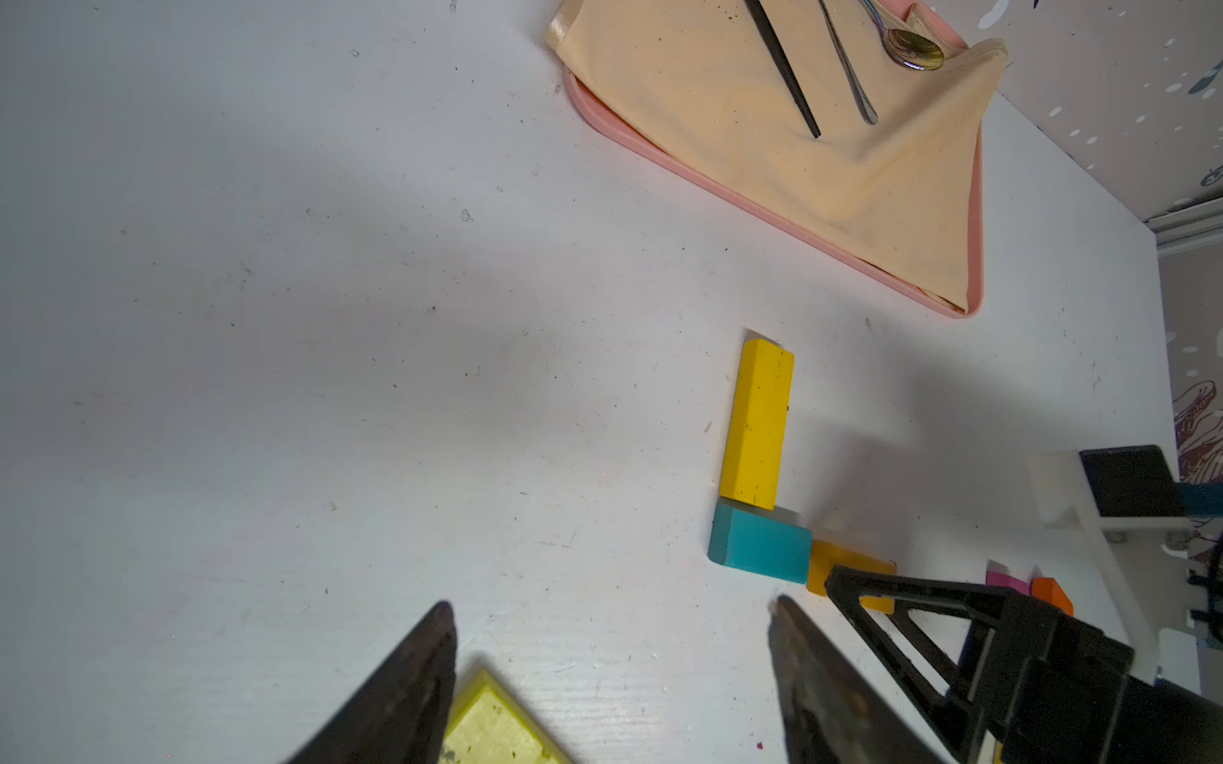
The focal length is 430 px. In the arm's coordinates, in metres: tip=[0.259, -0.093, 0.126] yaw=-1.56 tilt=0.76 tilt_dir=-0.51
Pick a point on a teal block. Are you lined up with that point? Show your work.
Teal block: at (762, 545)
Spot straight below the gripper: (503, 533)
Error right in the image ≈ 0.138 m
Error up in the image ≈ -0.013 m
Image right, in the arm's axes = (cos(yaw), sin(yaw)) = (cos(-1.56), sin(-1.56)) = (0.011, -1.000)
Image up, in the arm's axes = (-sin(yaw), cos(yaw)) = (1.000, 0.011)
Move = error right × image right + error up × image up = 0.138 × (0.011, -1.000) + (-0.013) × (1.000, 0.011) = (-0.011, -0.138) m
New position = tip + move = (0.259, -0.093) + (-0.011, -0.138) = (0.248, -0.231) m
Distance to move = √((-0.011)² + (-0.138)²) = 0.138 m
Lined up (within 0.02 m)? 0.138 ≥ 0.02, so no
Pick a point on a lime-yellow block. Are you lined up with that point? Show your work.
Lime-yellow block: at (494, 733)
Spot straight below the gripper: (503, 533)
Error right in the image ≈ -0.003 m
Error up in the image ≈ -0.072 m
Image right, in the arm's axes = (cos(yaw), sin(yaw)) = (cos(-1.56), sin(-1.56)) = (0.011, -1.000)
Image up, in the arm's axes = (-sin(yaw), cos(yaw)) = (1.000, 0.011)
Move = error right × image right + error up × image up = -0.003 × (0.011, -1.000) + (-0.072) × (1.000, 0.011) = (-0.072, 0.002) m
New position = tip + move = (0.259, -0.093) + (-0.072, 0.002) = (0.187, -0.091) m
Distance to move = √((-0.072)² + 0.002²) = 0.072 m
Lined up (within 0.02 m)? 0.072 ≥ 0.02, so no
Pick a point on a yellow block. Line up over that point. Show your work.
Yellow block: at (766, 367)
Spot straight below the gripper: (503, 533)
Error right in the image ≈ 0.149 m
Error up in the image ≈ 0.080 m
Image right, in the arm's axes = (cos(yaw), sin(yaw)) = (cos(-1.56), sin(-1.56)) = (0.011, -1.000)
Image up, in the arm's axes = (-sin(yaw), cos(yaw)) = (1.000, 0.011)
Move = error right × image right + error up × image up = 0.149 × (0.011, -1.000) + 0.080 × (1.000, 0.011) = (0.082, -0.148) m
New position = tip + move = (0.259, -0.093) + (0.082, -0.148) = (0.341, -0.241) m
Distance to move = √(0.082² + (-0.148)²) = 0.169 m
Already lined up (within 0.02 m)? 0.169 ≥ 0.02, so no
